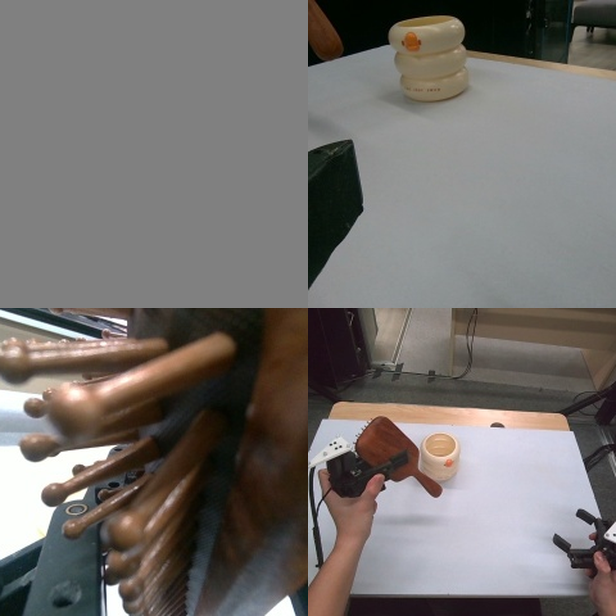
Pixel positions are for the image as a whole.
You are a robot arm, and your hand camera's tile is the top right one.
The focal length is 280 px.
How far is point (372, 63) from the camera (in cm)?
59.2
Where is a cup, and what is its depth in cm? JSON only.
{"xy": [431, 58], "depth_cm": 36.0}
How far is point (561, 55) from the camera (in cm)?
206.4
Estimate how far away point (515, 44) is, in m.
1.556
